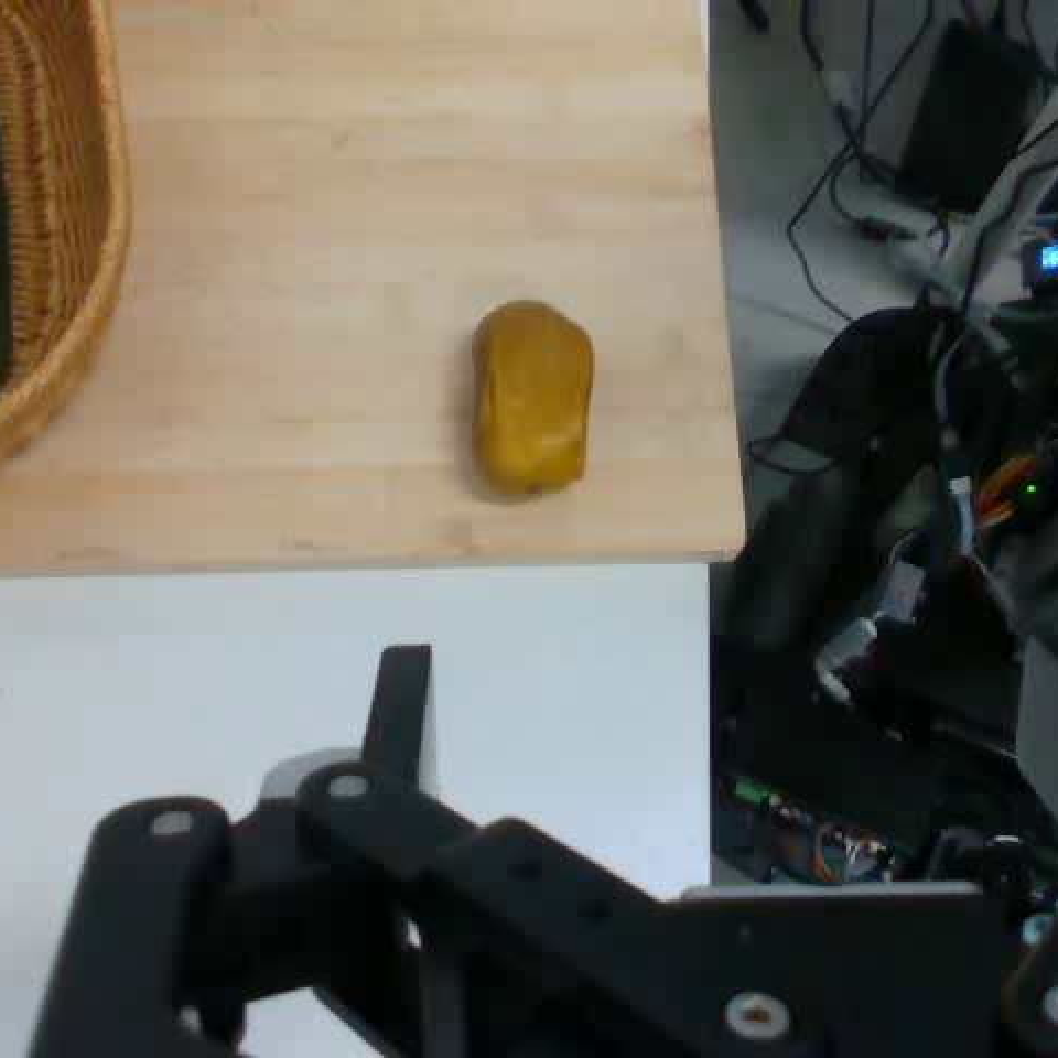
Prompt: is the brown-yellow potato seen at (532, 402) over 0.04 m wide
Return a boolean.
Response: True

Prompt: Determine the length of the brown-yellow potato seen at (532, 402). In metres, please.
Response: 0.091

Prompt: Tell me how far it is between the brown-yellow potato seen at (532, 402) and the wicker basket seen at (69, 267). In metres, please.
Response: 0.239

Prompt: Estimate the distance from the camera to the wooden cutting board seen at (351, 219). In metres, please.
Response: 0.669

